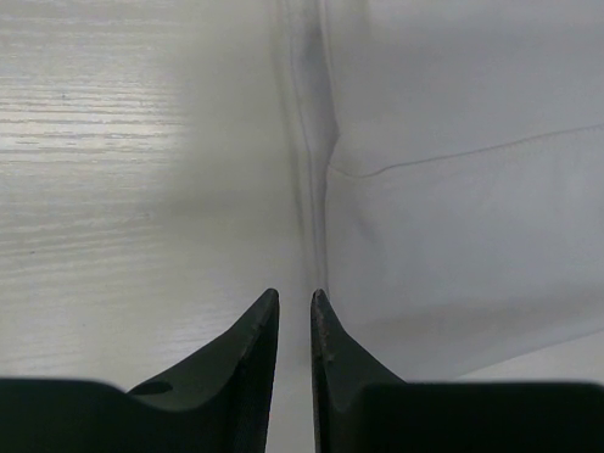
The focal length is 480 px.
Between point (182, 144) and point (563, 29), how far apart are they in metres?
0.161

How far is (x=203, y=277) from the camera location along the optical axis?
192 millimetres

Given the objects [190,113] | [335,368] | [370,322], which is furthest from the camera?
[370,322]

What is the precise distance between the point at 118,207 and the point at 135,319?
0.046m

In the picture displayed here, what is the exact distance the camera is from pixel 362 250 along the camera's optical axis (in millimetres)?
199

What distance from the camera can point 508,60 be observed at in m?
0.193

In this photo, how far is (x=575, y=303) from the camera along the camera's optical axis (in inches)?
8.96

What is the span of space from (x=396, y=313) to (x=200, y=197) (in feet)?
0.324

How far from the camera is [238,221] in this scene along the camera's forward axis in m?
0.189

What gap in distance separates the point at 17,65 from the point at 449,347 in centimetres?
20.9

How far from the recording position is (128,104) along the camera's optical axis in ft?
0.569

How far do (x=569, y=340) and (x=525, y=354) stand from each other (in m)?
0.025

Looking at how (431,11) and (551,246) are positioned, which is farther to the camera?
(551,246)

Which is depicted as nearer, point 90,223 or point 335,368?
point 335,368

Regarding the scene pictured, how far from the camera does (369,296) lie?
0.206 m

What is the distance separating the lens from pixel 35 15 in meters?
0.162

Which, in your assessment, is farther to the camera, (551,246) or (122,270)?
(551,246)

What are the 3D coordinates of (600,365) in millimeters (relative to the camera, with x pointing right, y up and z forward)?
(157, -73, 241)

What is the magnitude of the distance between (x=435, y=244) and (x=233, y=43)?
4.53 inches

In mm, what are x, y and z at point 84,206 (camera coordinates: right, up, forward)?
(-81, 7, 178)

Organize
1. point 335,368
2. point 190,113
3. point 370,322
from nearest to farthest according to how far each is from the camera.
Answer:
point 335,368 → point 190,113 → point 370,322

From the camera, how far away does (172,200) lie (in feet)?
0.601

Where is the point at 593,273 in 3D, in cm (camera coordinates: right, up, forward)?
(14.2, -2.3, 22.5)
